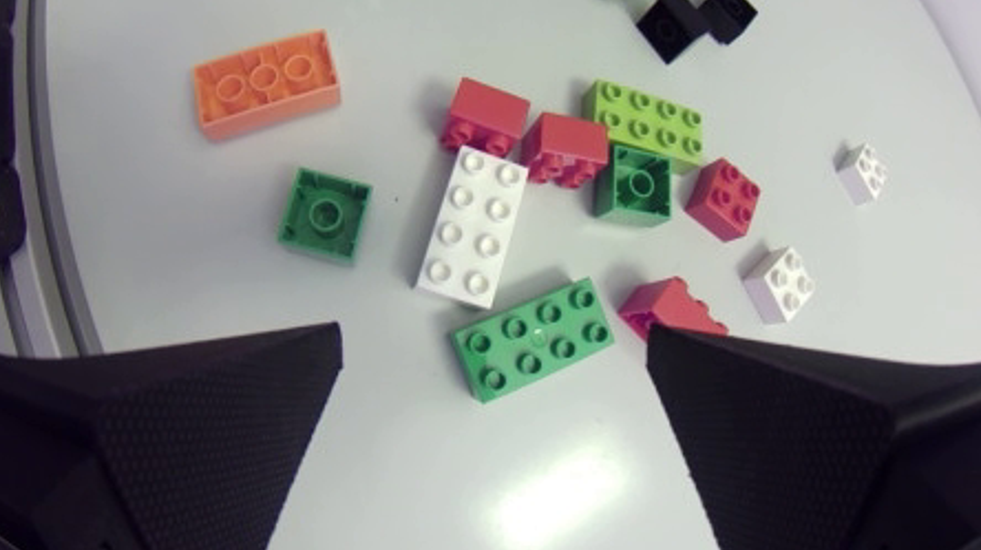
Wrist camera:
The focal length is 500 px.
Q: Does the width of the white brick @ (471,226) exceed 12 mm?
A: Yes.
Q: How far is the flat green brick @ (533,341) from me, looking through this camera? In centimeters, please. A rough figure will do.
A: That's 20 cm.
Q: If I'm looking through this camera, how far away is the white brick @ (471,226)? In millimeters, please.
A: I'd estimate 205 mm.
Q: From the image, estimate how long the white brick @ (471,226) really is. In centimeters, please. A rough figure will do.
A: 6 cm or so.
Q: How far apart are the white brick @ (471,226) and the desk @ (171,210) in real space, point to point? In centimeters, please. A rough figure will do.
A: Somewhere around 14 cm.
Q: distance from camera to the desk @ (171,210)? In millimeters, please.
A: I'd estimate 190 mm.
